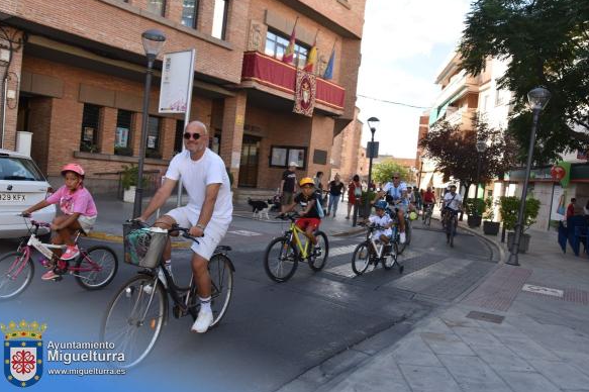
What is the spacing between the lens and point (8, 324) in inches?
180

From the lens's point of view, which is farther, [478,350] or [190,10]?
[190,10]

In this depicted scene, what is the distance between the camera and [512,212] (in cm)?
1618

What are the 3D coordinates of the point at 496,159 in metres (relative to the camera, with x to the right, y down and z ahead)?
(11.42, -2.08, 28.53)

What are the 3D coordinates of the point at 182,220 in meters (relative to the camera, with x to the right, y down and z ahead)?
(-1.01, 0.22, 4.57)

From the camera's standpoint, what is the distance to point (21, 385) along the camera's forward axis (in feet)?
11.5

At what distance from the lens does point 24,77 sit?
1530 cm

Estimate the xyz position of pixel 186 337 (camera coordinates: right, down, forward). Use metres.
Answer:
(-1.01, 1.32, 4.71)

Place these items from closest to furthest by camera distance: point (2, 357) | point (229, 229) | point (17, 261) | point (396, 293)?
point (2, 357)
point (17, 261)
point (396, 293)
point (229, 229)

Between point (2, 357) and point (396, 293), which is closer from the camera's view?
point (2, 357)

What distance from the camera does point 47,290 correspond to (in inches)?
226

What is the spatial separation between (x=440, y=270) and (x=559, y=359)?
5.26m

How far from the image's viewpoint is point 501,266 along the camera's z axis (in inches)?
476

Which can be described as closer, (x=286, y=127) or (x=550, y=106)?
(x=550, y=106)

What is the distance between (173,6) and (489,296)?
1343 centimetres

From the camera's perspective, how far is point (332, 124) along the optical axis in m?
25.7

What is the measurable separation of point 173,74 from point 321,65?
586 inches

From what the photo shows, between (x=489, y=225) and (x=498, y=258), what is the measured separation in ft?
23.9

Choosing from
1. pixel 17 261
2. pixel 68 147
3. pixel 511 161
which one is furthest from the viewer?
pixel 511 161

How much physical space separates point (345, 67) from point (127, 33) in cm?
1388

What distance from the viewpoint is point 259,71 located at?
19.5 meters

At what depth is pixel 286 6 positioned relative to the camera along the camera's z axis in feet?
72.8

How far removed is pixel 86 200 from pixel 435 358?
13.5 ft
